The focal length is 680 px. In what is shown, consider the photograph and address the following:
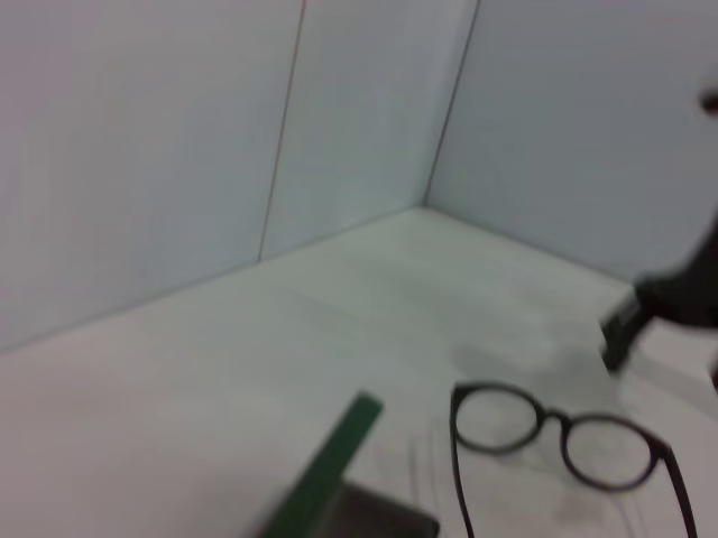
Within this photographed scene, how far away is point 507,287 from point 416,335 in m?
0.202

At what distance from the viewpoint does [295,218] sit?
69.7 cm

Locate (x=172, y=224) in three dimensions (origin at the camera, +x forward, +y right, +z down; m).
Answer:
(0.539, -0.141, -0.037)

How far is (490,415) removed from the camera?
52.1 cm

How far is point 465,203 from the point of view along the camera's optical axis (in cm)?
96.1

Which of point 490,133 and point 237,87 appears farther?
point 490,133

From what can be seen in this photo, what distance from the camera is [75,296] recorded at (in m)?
0.484

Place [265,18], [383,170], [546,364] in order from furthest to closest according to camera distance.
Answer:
1. [383,170]
2. [546,364]
3. [265,18]

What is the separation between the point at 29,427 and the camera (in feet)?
1.314

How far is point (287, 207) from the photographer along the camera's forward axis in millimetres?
677

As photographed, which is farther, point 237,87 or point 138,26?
point 237,87

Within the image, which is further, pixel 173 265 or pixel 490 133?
pixel 490 133

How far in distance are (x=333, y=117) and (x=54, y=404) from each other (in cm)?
38.8

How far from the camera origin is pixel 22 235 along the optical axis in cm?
42.6

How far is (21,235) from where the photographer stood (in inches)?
16.74

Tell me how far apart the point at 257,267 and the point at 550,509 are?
352 mm

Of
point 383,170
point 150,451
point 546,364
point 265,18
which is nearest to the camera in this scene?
point 150,451

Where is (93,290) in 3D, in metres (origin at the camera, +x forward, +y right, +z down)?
(0.496, -0.186, 0.013)

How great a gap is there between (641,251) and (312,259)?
0.431 metres

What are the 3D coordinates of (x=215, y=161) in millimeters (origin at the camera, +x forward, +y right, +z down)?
(554, -110, -89)

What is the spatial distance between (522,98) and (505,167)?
9.2 centimetres

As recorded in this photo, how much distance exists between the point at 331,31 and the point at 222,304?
0.264 metres

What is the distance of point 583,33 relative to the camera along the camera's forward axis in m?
0.827
